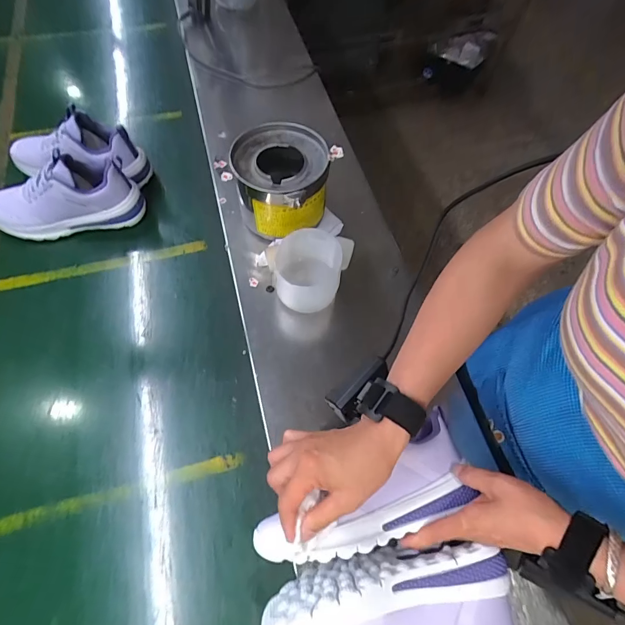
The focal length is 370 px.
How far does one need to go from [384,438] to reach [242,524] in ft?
0.807

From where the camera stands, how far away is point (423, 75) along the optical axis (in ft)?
5.792

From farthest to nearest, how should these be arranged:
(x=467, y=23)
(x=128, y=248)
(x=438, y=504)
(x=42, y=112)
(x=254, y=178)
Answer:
(x=467, y=23) → (x=42, y=112) → (x=128, y=248) → (x=254, y=178) → (x=438, y=504)

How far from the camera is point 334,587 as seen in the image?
331 mm

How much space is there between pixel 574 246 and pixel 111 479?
54.4 cm

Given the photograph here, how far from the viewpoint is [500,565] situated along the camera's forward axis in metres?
0.348

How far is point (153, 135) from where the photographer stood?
30.10 inches

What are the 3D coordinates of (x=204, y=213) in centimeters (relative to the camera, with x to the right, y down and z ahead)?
(-18.9, -17.2, 64.7)

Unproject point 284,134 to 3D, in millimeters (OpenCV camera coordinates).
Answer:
(-43, -273, 568)

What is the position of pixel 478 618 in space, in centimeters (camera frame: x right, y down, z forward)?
(14.8, 27.4, 33.2)

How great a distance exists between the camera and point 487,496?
33.9 centimetres

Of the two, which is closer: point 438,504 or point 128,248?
point 438,504

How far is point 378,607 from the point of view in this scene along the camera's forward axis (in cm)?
32.3

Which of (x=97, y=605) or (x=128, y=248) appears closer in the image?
(x=97, y=605)

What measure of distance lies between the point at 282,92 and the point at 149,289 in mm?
580

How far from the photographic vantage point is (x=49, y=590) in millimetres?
408

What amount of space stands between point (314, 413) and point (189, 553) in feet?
0.699

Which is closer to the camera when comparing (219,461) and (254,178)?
(219,461)

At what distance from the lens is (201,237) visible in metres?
0.631

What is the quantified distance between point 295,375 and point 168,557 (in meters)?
0.253

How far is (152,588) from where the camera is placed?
410 millimetres

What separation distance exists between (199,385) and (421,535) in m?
0.329

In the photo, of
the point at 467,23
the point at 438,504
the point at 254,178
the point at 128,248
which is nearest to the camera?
the point at 438,504
